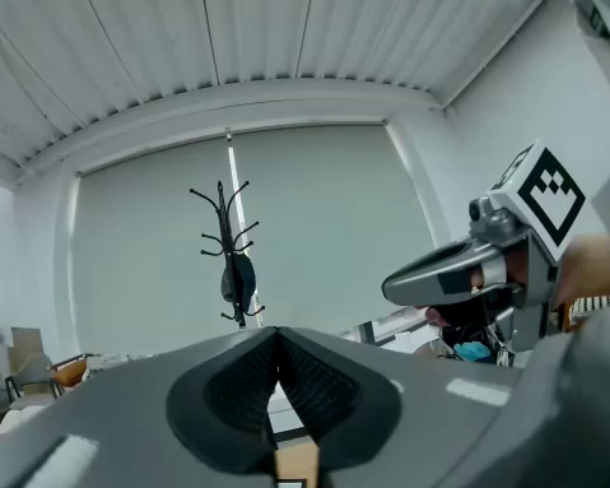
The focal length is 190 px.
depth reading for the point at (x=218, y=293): 1.3 metres
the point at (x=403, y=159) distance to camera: 2.0 metres
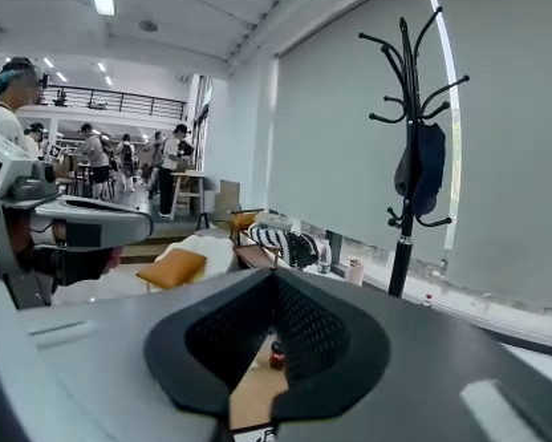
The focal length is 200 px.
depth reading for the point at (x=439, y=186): 0.5 metres
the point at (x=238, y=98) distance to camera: 2.4 metres
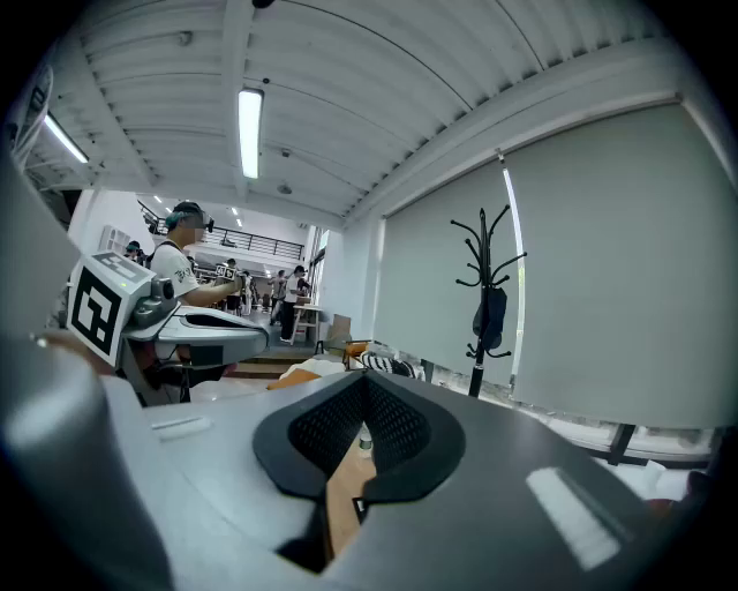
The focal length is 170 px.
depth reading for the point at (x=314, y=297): 4.4 metres
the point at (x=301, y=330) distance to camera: 3.8 metres
